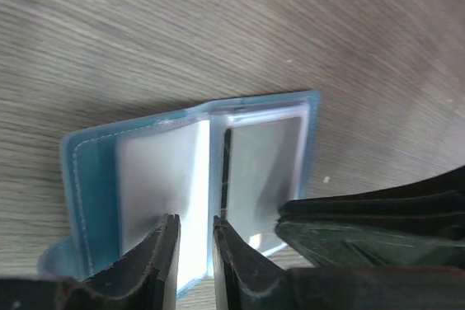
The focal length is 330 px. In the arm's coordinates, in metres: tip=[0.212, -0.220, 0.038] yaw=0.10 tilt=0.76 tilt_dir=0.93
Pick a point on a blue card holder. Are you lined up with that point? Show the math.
Blue card holder: at (132, 171)
Where the gripper would land if lowered straight down: (171, 207)
Gap right in the picture ≈ -0.019 m
Gap up in the picture ≈ 0.023 m
Picture right, in the arm's axes = (cos(yaw), sin(yaw)) = (cos(0.10), sin(0.10)) = (0.995, 0.100)
Picture up, in the arm's axes = (-sin(yaw), cos(yaw)) = (-0.100, 0.995)
Move = gap right * picture right + gap up * picture up = -0.019 * (0.995, 0.100) + 0.023 * (-0.100, 0.995) = (-0.021, 0.021) m
Goal = tip + move = (0.212, -0.220) + (-0.021, 0.021) = (0.191, -0.199) m
Length of the move = sqrt((-0.021)^2 + 0.021^2) = 0.030 m
Lined up (within 0.02 m)? 0.030 >= 0.02, so no
